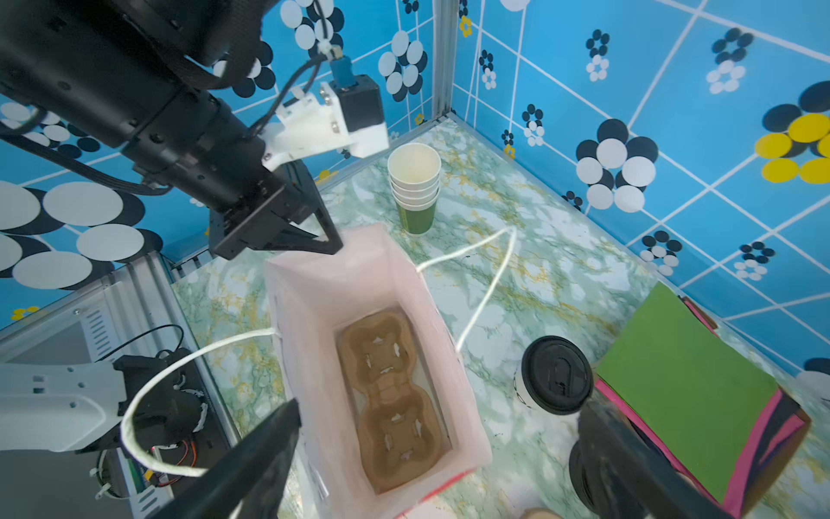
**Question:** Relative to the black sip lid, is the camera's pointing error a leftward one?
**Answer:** Yes

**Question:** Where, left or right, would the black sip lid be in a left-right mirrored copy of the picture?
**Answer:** Left

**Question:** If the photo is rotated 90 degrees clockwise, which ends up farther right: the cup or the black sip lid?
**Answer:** The cup

